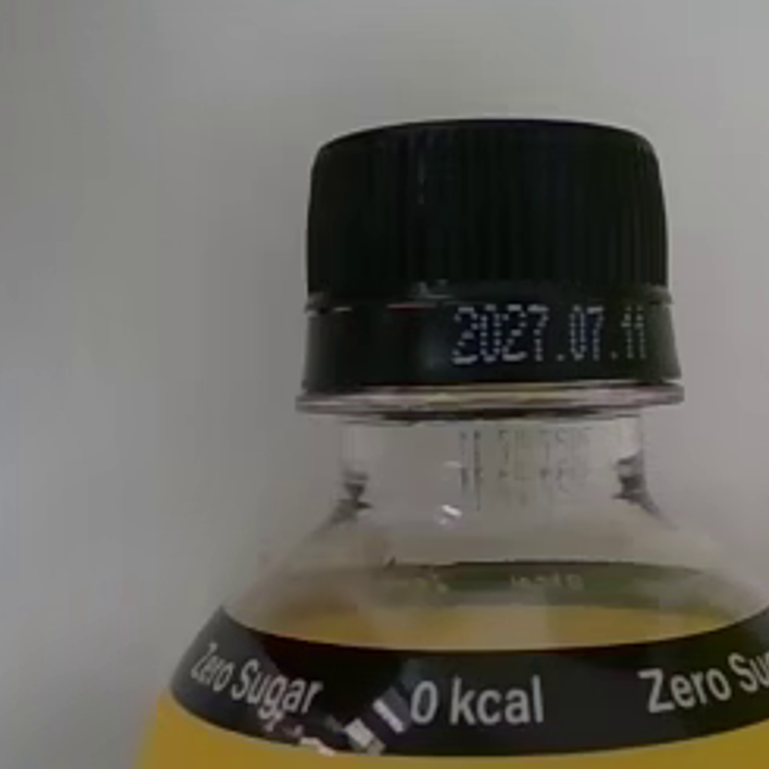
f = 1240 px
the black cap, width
That'd be about 0.023 meters.
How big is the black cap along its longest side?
It measures roughly 0.033 meters.
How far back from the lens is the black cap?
The black cap sits about 0.104 meters away.
